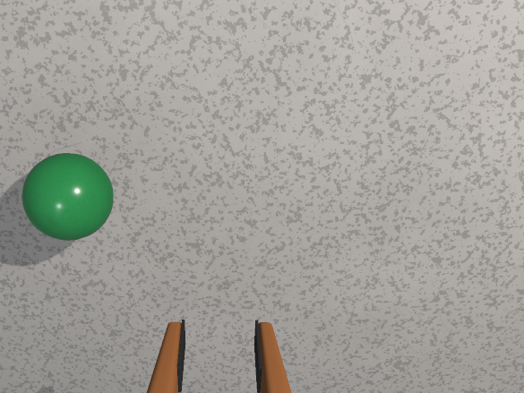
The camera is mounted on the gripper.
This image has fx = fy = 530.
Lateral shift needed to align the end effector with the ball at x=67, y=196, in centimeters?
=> left: 6.5
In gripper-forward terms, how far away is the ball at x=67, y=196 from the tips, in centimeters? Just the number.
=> 7.4
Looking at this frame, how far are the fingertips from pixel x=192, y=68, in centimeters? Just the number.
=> 12.1
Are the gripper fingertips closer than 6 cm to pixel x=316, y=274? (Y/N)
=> N
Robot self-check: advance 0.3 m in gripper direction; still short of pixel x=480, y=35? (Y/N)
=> N
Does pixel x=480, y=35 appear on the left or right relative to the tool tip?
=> right
